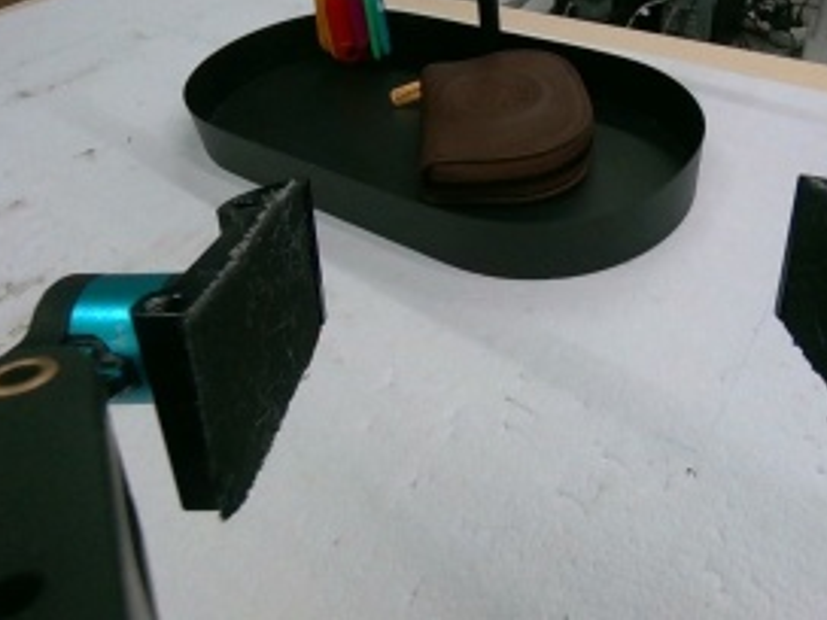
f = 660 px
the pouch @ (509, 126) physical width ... 3.2 inches
